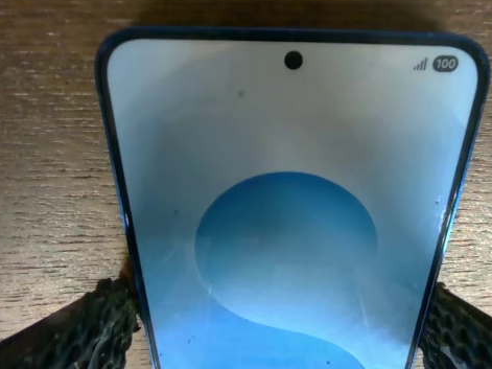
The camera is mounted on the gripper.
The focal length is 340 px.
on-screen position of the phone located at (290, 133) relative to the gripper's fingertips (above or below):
above
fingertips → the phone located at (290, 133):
5 centimeters
